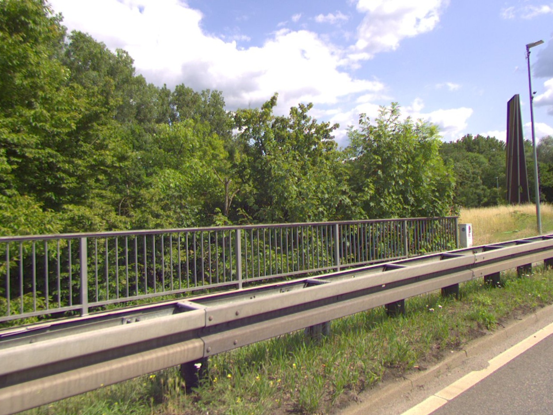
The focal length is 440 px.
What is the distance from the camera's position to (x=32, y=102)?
380 inches

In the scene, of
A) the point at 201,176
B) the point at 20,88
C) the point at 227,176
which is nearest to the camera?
the point at 20,88

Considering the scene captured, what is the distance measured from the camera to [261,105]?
15898 mm

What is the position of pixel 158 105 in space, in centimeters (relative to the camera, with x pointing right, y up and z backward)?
(-2152, 1775, -7799)

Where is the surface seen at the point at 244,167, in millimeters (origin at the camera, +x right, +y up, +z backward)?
(-1109, 1313, -15020)

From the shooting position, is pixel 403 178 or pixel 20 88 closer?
pixel 20 88

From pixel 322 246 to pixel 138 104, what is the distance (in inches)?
2777

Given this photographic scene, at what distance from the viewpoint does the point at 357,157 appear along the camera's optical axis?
1188 cm

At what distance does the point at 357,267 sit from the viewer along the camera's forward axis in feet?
34.1

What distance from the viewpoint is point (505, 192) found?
1926 inches

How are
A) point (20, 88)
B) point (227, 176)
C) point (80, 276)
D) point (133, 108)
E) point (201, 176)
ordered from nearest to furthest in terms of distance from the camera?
point (20, 88) < point (80, 276) < point (227, 176) < point (201, 176) < point (133, 108)

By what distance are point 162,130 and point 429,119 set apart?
26.0 feet

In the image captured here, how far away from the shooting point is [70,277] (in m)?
9.92

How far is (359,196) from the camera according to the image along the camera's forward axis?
1013 cm

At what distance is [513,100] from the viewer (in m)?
47.7

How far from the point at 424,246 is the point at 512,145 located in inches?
1699

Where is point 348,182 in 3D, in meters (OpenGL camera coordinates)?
(1.79, 0.61, -11.12)

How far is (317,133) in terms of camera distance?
14.9 m

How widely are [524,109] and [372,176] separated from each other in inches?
1693

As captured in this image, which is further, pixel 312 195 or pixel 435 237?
pixel 435 237

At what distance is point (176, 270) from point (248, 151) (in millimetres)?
4794

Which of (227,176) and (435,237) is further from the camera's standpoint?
(227,176)

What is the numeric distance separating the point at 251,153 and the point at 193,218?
3011 millimetres
